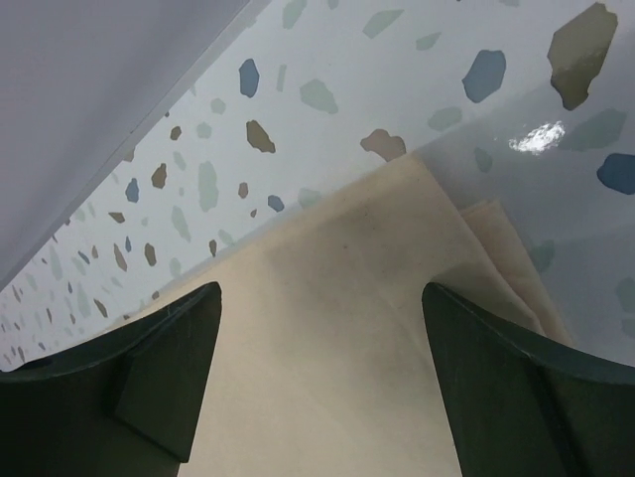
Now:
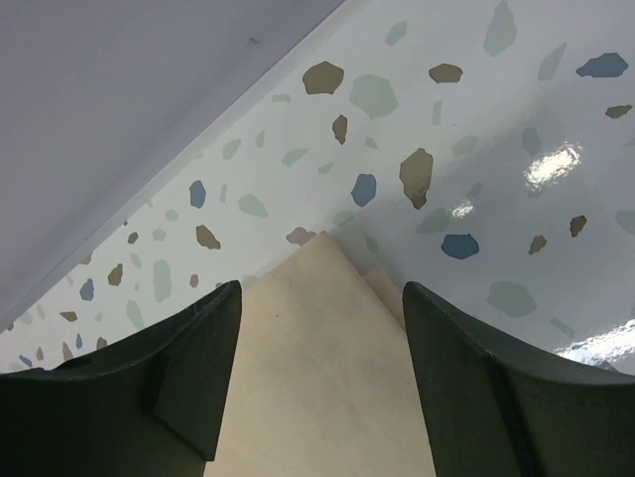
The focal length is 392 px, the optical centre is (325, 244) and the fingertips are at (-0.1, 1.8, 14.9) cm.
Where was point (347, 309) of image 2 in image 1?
[436, 249]
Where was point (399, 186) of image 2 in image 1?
[544, 70]
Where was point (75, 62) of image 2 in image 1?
out of view
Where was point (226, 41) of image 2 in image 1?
out of view
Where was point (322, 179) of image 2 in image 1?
[421, 58]
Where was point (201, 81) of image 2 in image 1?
out of view
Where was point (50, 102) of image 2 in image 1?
out of view
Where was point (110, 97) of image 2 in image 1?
out of view
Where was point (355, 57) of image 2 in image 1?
out of view
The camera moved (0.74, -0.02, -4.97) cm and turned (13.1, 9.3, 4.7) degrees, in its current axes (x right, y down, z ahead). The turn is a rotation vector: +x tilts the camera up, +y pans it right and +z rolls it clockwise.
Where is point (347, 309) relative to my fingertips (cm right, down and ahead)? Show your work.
In image 1: (436, 249)
Lens distortion: small
Corrected for the turn = (436, 249) rotated by (-13.1, -9.3, -4.7) degrees = (375, 332)
Shift in x = 375 − 347 = 28 px
Pixels from centre = 375 − 325 = 50 px
Depth = (focal length × move right − pixels from centre × move ahead) / shift = (392 × 0.74 − 50 × (-4.97)) / 28 = (290.08 − (-248.5)) / 28 = 538.58 / 28 = 19.2 cm
Right of the camera = (x − centre x) × depth / focal length = (347 − 325) × 19.2 / 392 = 1.1 cm
Down from the camera = (y − centre y) × depth / focal length = (309 − 244) × 19.2 / 392 = 3.2 cm
Offset = (right, down, depth) − fingertips = (1.1, 3.2, 19.2) − (-0.1, 1.8, 14.9) = (1.2, 1.4, 4.3) cm
Would the fingertips close on that exact spot? no
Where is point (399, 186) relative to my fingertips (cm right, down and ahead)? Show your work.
In image 1: (544, 70)
Lens distortion: small
Corrected for the turn = (544, 70) rotated by (-13.1, -9.3, -4.7) degrees = (446, 165)
Shift in x = 446 − 399 = 47 px
Pixels from centre = 446 − 325 = 121 px
Depth = (focal length × move right − pixels from centre × move ahead) / shift = (392 × 0.74 − 121 × (-4.97)) / 47 = (290.08 − (-601.37)) / 47 = 891.45 / 47 = 19.0 cm
Right of the camera = (x − centre x) × depth / focal length = (399 − 325) × 19.0 / 392 = 3.6 cm
Down from the camera = (y − centre y) × depth / focal length = (186 − 244) × 19.0 / 392 = -2.8 cm
Offset = (right, down, depth) − fingertips = (3.6, -2.8, 19.0) − (-0.1, 1.8, 14.9) = (3.7, -4.6, 4.1) cm
Would the fingertips close on that exact spot? no
